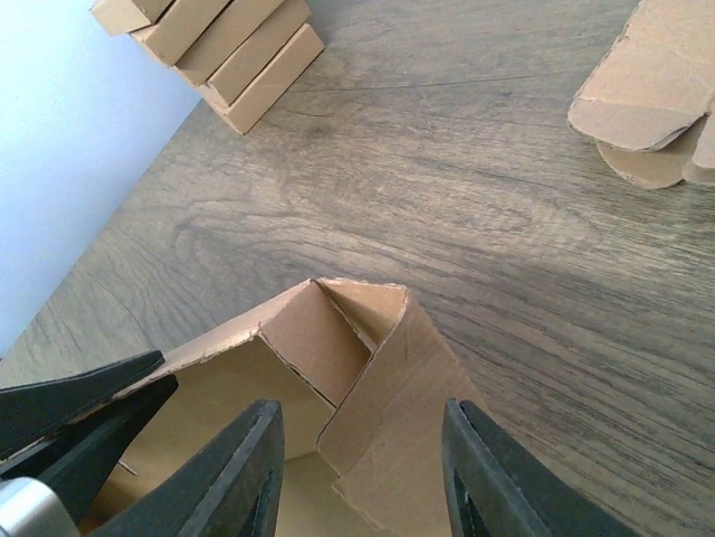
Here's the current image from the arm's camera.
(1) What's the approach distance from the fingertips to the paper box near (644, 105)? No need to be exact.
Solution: 155 millimetres.
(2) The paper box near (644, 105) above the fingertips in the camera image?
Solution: Yes.
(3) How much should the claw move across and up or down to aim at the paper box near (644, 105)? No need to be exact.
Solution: Right by 138 millimetres, up by 54 millimetres.
